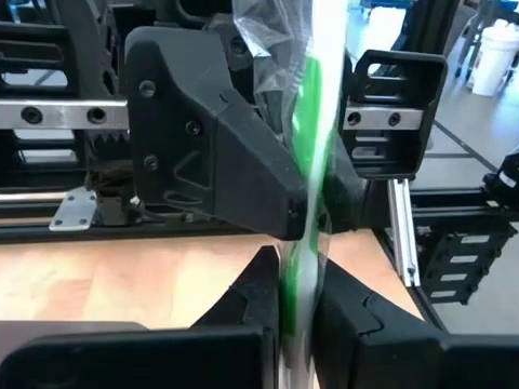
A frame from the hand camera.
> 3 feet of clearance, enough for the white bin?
Yes
